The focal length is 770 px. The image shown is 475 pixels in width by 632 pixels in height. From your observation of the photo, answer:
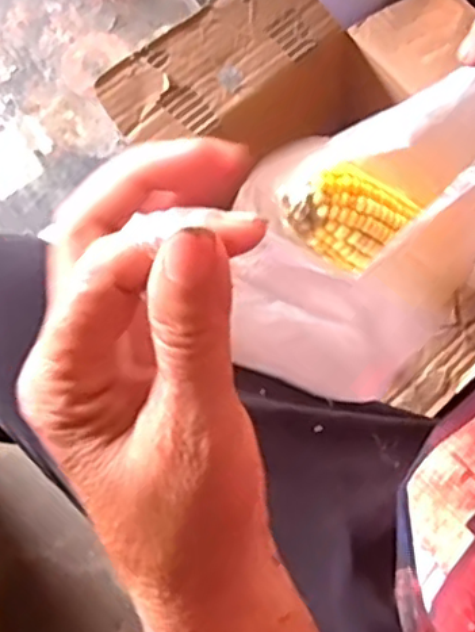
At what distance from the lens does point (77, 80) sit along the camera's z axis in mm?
792

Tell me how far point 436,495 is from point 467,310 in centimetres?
18.0

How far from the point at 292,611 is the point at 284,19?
0.41m

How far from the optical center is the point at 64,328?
0.21 metres

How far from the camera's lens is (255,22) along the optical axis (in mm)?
537

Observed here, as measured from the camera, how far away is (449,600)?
35.0 cm

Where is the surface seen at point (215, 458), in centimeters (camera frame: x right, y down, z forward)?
(-0.5, 3.5, 20.8)

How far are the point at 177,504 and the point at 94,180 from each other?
95 mm

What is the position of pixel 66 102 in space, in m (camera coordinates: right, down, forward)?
(-0.178, -0.224, 0.791)

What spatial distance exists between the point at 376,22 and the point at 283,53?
0.07 metres

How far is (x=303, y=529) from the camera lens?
0.38 metres

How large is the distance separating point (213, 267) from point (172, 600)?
9.5 cm

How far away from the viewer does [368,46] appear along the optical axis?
21.31 inches

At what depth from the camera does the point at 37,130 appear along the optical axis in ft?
2.60

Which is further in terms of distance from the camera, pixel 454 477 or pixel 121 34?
pixel 121 34

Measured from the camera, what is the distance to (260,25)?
0.54 meters

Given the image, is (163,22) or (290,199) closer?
(290,199)

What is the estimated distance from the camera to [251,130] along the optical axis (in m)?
0.56

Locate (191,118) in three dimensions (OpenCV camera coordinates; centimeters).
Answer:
(-3.4, -14.3, 54.4)

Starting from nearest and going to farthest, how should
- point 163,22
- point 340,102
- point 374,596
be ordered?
1. point 374,596
2. point 340,102
3. point 163,22

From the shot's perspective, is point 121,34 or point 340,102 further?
point 121,34

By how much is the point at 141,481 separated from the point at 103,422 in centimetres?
1.8

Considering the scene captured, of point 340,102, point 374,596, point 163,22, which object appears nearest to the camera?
point 374,596
